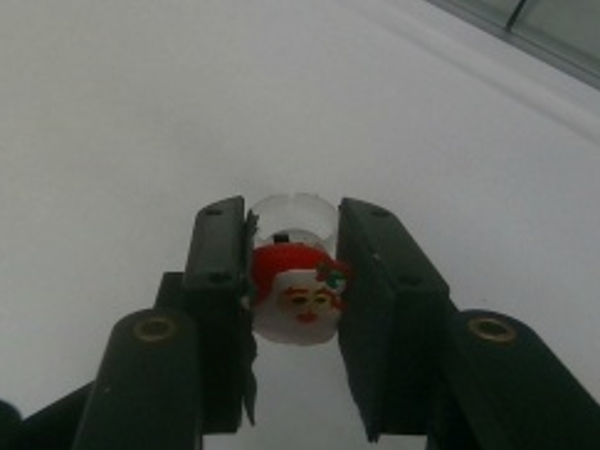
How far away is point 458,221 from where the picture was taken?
19.0 centimetres

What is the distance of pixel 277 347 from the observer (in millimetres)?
167

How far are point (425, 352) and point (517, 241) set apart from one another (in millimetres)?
125

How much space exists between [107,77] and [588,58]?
18.7 centimetres

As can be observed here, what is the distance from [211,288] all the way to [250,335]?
0.012m

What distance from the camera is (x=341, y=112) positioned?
0.675ft

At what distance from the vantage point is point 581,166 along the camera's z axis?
8.01 inches

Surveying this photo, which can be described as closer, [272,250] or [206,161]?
[272,250]

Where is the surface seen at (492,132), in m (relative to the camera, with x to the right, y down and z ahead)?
(0.070, -0.034, 0.207)

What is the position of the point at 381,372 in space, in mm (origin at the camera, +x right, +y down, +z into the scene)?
(11, 21, 78)

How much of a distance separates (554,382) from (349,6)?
19.8 cm

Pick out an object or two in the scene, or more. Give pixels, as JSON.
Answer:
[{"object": "small white ring-shaped toy", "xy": [292, 288]}]

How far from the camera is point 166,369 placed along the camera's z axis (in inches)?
2.44

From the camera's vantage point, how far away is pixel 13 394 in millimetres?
154

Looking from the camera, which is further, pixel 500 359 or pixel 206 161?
pixel 206 161

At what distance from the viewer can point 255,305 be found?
0.085 meters

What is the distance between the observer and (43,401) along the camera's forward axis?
0.505 feet

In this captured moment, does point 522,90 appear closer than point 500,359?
No
